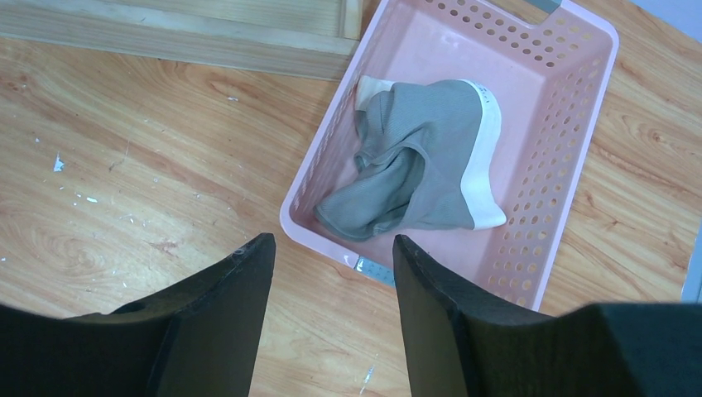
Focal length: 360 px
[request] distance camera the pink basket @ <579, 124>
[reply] 313 millimeters
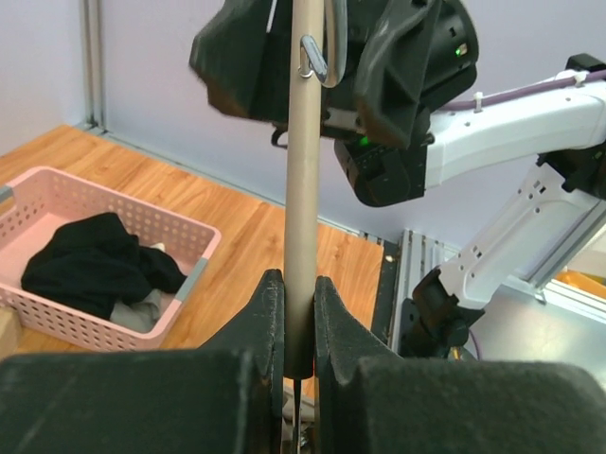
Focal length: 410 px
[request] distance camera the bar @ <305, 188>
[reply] 126 millimeters
